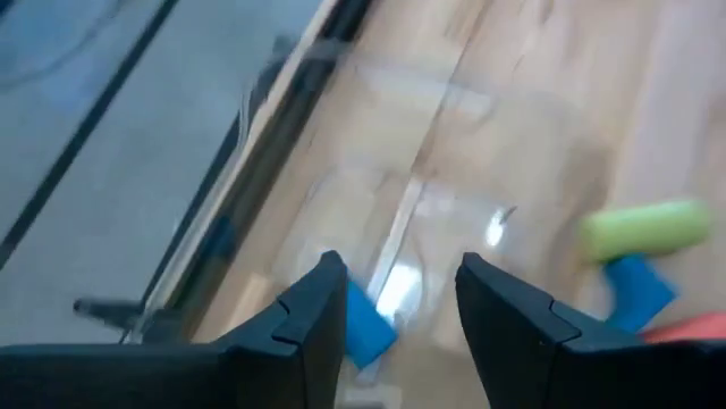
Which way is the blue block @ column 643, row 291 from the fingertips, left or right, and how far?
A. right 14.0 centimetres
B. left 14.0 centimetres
A.
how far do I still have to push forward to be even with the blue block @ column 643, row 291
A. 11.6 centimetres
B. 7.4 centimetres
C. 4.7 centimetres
B.
